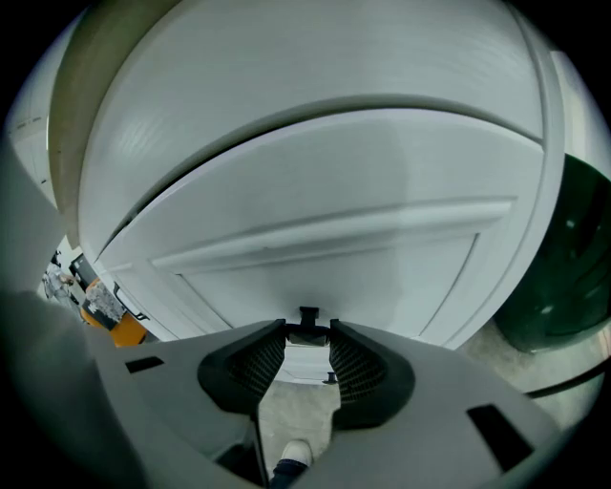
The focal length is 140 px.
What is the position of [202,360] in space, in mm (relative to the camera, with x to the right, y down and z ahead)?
(-44, 48, 44)

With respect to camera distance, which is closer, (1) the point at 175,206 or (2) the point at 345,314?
(1) the point at 175,206

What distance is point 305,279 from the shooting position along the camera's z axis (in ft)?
0.281

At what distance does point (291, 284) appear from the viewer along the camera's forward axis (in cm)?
8.9

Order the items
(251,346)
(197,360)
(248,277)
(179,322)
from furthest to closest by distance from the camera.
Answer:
(179,322), (248,277), (251,346), (197,360)

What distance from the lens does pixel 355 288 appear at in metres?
0.087

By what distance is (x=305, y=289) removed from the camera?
3.59 inches

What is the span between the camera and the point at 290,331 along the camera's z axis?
0.097 meters

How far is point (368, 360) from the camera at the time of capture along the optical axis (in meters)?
0.057

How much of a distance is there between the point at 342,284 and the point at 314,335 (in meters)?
0.047

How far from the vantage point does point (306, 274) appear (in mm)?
83

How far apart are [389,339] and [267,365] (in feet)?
0.261

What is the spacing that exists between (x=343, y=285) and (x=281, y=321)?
5.4 centimetres

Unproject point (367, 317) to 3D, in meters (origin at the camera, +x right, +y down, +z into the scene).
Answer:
(0.051, 0.057, 0.106)

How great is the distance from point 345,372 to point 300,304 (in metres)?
0.060

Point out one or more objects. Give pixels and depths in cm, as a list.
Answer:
- small dark knob [308, 318]: 11.0 cm

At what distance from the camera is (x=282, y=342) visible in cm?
9.8

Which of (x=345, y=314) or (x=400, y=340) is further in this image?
(x=345, y=314)
